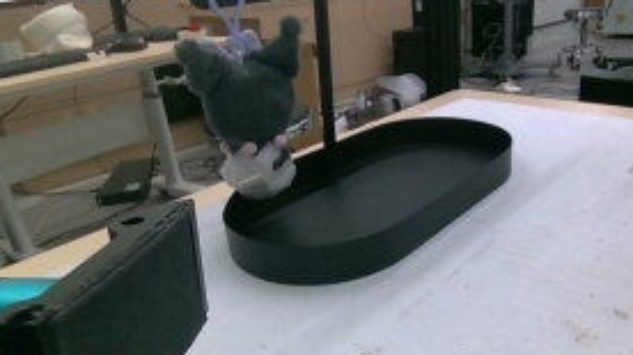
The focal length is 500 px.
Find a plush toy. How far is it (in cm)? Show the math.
Location: (239, 76)
Opposite edges: (237, 39), (271, 196)
Apparent span = √((271 − 237)² + (196 − 39)²) = 161 px
Physical span ≈ 11.3 cm
Distance from the camera = focal length × physical span / apparent span = 500 × 11.3 / 161 = 35.1 cm
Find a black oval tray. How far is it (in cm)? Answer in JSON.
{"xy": [384, 186], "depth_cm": 46.0}
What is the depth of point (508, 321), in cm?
27.9
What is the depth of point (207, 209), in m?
0.441
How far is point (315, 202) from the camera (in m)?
0.437
